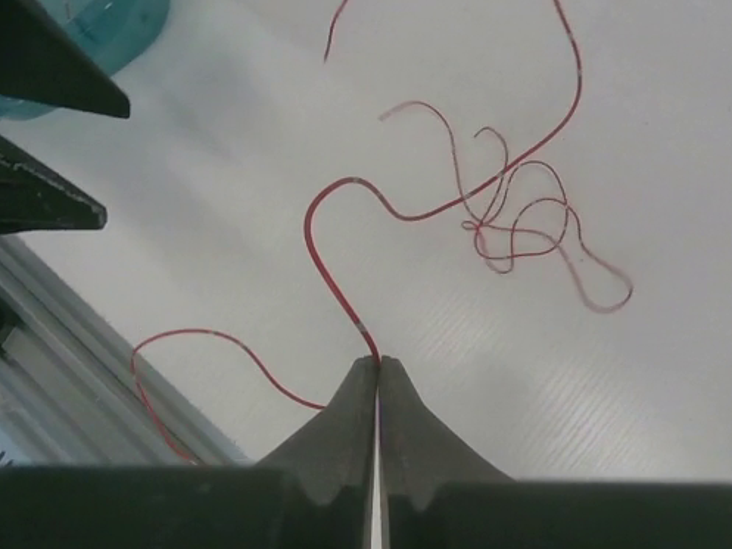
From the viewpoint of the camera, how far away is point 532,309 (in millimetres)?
389

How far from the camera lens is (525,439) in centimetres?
37.7

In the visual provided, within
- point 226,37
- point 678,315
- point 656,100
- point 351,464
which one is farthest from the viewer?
point 226,37

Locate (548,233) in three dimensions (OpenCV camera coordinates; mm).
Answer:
(126, -28, 396)

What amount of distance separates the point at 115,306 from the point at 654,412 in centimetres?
41.1

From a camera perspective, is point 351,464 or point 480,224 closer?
point 351,464

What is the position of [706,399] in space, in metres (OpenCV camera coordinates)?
(0.217, 0.080, 0.354)

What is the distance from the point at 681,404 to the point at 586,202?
0.146 meters

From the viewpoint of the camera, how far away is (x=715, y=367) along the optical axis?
35.6cm

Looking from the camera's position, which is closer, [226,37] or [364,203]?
[364,203]

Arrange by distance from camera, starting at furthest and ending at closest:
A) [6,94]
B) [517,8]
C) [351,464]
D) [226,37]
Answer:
[226,37], [517,8], [6,94], [351,464]

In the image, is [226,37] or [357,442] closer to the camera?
[357,442]

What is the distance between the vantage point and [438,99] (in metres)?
0.431

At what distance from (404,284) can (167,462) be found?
0.230m

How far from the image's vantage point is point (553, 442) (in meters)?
0.372

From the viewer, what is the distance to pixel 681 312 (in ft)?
1.203

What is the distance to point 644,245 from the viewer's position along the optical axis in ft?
1.245

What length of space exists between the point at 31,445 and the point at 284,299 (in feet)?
0.825

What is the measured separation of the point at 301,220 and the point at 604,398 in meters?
0.250

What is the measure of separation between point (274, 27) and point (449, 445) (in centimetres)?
45.5

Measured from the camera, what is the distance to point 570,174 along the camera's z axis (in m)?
0.399

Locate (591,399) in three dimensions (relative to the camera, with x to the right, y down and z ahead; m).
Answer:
(0.149, 0.083, 0.371)

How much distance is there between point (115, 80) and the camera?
1.652 feet
